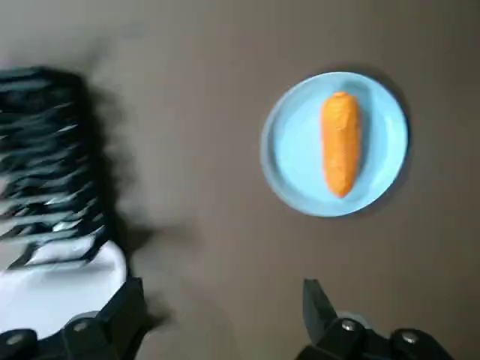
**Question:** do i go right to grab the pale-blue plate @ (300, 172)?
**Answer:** yes

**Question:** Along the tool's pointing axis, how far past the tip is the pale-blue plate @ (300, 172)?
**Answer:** approximately 9.7 in

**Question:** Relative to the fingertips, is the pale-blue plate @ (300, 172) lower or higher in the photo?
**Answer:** higher

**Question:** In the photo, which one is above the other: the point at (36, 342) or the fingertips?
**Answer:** the fingertips

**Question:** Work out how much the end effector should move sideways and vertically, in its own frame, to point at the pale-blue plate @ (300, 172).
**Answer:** 3.5 in right and 1.5 in up

